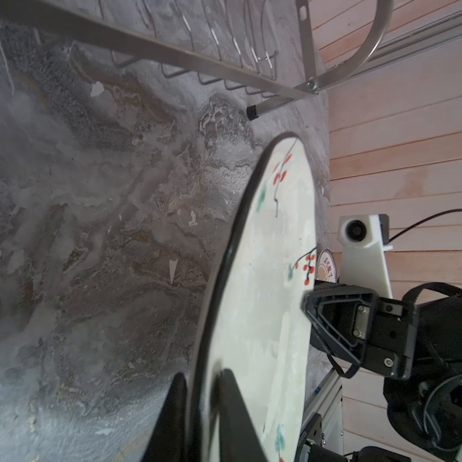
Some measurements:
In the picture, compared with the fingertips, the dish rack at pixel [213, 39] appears higher.
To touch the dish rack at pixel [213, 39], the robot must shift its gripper 0.8 centimetres to the right, 13.8 centimetres up and 26.4 centimetres forward.
